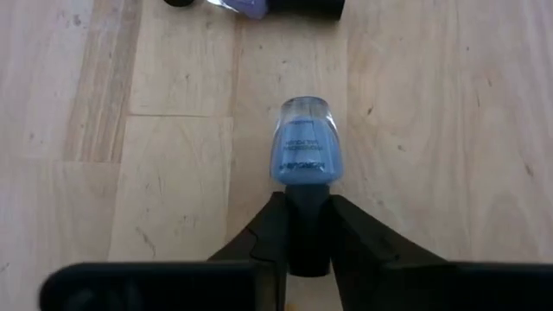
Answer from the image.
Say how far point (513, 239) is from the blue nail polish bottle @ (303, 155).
77 millimetres

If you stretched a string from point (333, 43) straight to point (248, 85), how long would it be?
36 millimetres

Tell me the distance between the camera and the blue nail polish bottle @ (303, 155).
89 millimetres

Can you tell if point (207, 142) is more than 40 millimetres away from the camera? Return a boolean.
true

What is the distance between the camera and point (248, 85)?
107 millimetres

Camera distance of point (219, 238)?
100 millimetres

